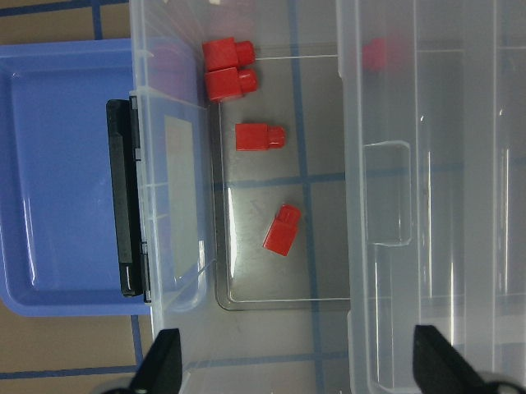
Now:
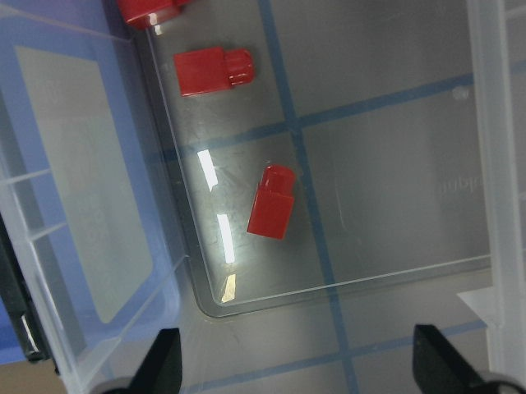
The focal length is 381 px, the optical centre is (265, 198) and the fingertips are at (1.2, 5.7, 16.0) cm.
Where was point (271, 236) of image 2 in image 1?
[279, 253]
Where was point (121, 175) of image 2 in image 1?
[192, 194]
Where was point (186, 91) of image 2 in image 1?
[239, 147]
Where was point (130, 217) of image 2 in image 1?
[193, 221]
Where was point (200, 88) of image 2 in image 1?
[249, 147]
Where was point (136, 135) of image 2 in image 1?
[202, 170]
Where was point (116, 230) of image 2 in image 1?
[186, 227]
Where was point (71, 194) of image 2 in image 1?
[173, 199]
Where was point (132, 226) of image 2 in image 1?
[193, 228]
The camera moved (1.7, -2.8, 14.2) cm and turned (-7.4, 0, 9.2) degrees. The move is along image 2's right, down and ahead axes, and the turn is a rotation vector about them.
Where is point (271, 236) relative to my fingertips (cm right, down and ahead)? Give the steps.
Match in image 1: (279, 253)
Lens distortion: small
Corrected for the turn = (279, 253) rotated by (7.4, 0, -9.2) degrees = (283, 201)
Shift in y = 201 - 236 = -35 px
Pixels from centre = 201 - 198 = 3 px
Depth = (focal length * move down - pixels from centre * move ahead) / shift = (381 * (-2.8) - 3 * 14.2) / (-35) = (-1066.8 - 42.6) / (-35) = -1109.4 / (-35) = 31.7 cm
Right of the camera = (x - centre x) * depth / focal length = (271 - 265) * 31.7 / 381 = 0.5 cm
Down from the camera = (y - centre y) * depth / focal length = (236 - 198) * 31.7 / 381 = 3.2 cm
From the fingertips = (right, down, depth) - fingertips = (0.5, 3.2, 31.7) - (1.2, 5.7, 16.0) = (-0.7, -2.5, 15.7) cm
Between the fingers? no
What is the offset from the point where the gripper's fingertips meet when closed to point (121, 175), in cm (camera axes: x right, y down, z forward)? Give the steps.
Match in image 1: (192, 194)
Lens distortion: small
Corrected for the turn = (192, 194) rotated by (7.4, 0, -9.2) degrees = (188, 157)
Shift in x = 188 - 121 = 67 px
Pixels from centre = 188 - 265 = -77 px
Depth = (focal length * move right - pixels from centre * move ahead) / shift = (381 * 1.7 - (-77) * 14.2) / 67 = (647.7 - (-1093.4)) / 67 = 1741.1 / 67 = 26.0 cm
Right of the camera = (x - centre x) * depth / focal length = (121 - 265) * 26.0 / 381 = -9.8 cm
Down from the camera = (y - centre y) * depth / focal length = (175 - 198) * 26.0 / 381 = -1.6 cm
From the fingertips = (right, down, depth) - fingertips = (-9.8, -1.6, 26.0) - (1.2, 5.7, 16.0) = (-11.0, -7.3, 10.0) cm
Between the fingers? no
